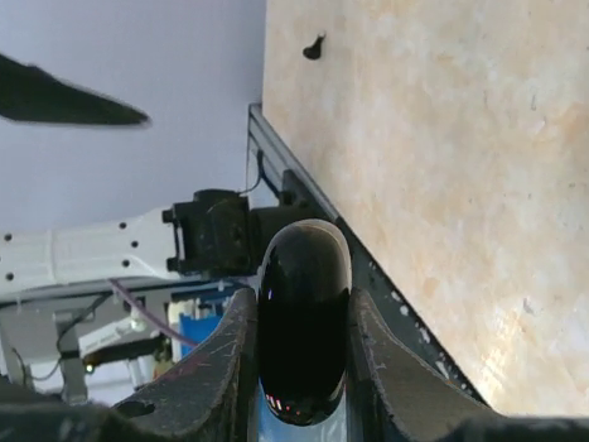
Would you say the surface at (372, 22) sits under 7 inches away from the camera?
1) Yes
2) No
2
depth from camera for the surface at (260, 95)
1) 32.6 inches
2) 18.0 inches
1
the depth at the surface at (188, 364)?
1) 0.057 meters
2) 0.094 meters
2
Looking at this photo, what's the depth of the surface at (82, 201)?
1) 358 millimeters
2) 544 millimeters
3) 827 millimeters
3
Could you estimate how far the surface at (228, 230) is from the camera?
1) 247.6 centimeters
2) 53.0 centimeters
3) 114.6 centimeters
2
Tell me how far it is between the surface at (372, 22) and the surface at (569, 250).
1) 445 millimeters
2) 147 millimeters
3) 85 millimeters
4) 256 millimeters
4
